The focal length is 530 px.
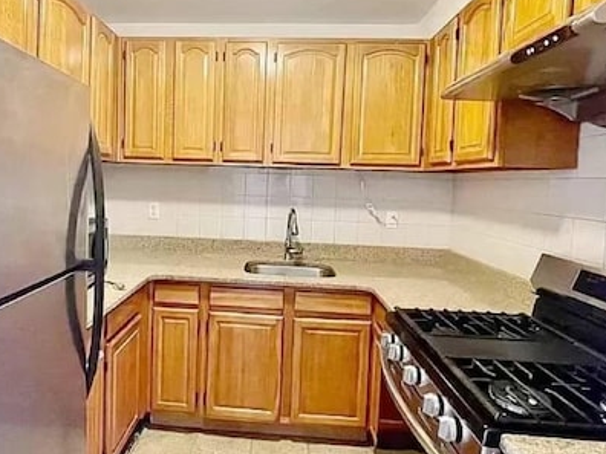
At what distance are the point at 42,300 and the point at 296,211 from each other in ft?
7.59

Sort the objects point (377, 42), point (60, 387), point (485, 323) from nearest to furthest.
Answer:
1. point (60, 387)
2. point (485, 323)
3. point (377, 42)

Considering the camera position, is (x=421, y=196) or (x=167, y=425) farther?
(x=421, y=196)

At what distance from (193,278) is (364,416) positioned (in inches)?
43.4

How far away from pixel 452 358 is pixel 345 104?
5.99 feet

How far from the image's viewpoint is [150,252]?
3.27 metres

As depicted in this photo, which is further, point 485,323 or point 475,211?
point 475,211

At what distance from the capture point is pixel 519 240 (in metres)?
2.46

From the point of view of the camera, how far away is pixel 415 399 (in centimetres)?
157

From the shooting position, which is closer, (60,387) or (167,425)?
(60,387)

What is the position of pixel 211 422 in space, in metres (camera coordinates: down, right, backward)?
(1.02, -0.48, -2.82)

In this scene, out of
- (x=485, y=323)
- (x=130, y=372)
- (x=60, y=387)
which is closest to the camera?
(x=60, y=387)

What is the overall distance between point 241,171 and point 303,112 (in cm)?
60

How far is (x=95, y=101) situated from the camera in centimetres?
254

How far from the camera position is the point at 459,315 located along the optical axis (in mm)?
1940

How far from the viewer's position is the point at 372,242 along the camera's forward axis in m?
3.35

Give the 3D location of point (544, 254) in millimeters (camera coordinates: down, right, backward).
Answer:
(98, 896, -2114)

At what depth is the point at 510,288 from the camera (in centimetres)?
243

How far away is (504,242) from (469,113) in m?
0.63

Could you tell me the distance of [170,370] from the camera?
2.77 metres

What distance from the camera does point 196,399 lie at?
110 inches

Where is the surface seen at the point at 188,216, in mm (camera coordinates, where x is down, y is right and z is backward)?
(-70, -728, -3325)

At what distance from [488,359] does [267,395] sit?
1562mm
